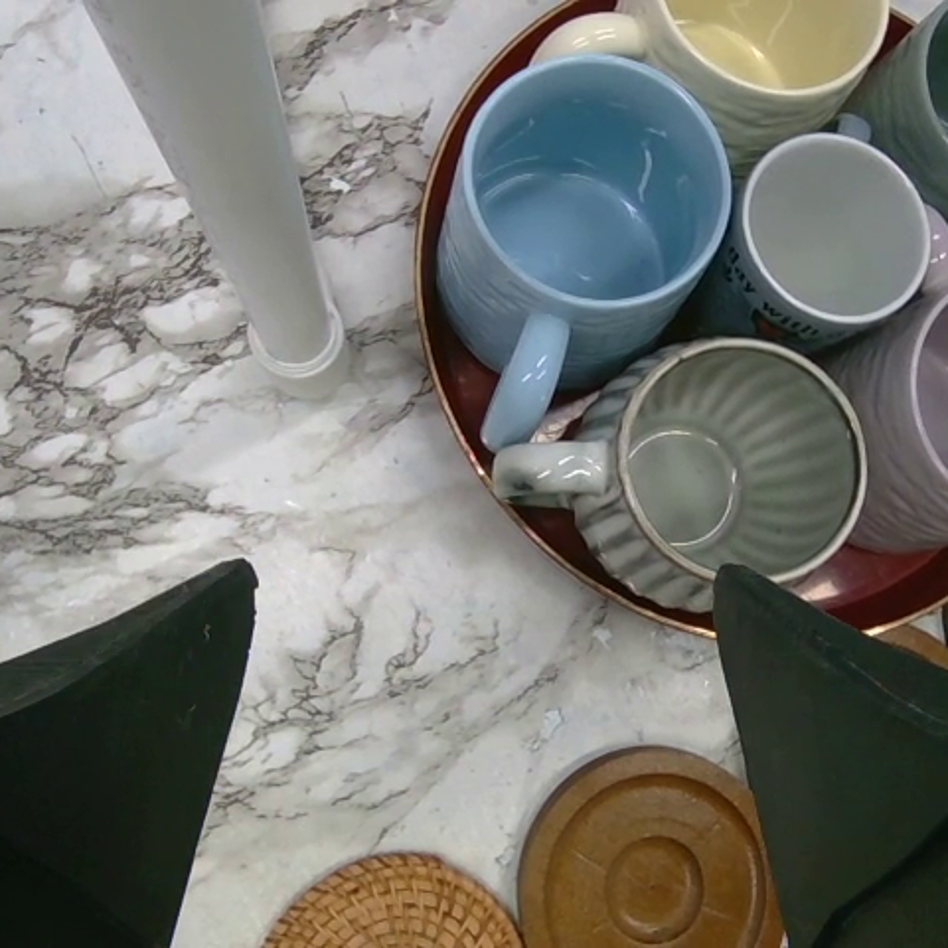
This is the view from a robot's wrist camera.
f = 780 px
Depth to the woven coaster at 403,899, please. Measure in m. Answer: 0.295 m.
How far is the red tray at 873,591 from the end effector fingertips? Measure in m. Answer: 0.248 m.
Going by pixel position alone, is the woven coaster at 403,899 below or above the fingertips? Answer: Below.
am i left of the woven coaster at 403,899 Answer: No.
